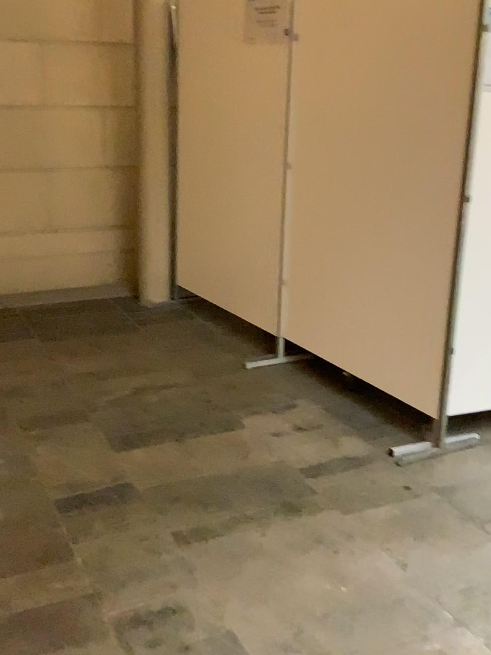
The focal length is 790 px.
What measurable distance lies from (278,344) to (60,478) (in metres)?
1.70

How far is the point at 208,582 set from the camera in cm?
241

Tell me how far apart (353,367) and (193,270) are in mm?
1574

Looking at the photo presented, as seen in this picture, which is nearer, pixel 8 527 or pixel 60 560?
pixel 60 560

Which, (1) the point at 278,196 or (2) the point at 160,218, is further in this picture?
(2) the point at 160,218

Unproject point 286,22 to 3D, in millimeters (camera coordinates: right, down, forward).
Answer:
(197, -1467, 3733)

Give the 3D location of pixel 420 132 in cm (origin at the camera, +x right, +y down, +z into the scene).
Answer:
(69, -77, 308)

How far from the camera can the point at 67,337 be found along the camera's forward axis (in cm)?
449

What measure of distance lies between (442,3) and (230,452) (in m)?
1.92

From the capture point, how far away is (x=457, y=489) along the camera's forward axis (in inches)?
118

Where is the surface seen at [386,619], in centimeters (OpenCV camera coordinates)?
(40, 83, 227)

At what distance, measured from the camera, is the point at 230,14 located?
164 inches

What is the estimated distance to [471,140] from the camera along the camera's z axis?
2.95 m

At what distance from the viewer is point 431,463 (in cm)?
318

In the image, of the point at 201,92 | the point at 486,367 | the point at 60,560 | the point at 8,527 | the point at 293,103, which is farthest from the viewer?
the point at 201,92

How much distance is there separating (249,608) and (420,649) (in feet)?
1.58

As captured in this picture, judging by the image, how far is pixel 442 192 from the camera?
3017mm

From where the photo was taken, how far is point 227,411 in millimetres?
3628

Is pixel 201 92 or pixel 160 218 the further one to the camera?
pixel 160 218

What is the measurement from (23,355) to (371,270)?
1.93 m

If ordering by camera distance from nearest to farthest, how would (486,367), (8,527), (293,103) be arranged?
(8,527) < (486,367) < (293,103)

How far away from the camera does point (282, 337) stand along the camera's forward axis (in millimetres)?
4202

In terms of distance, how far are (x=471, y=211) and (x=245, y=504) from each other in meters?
1.40
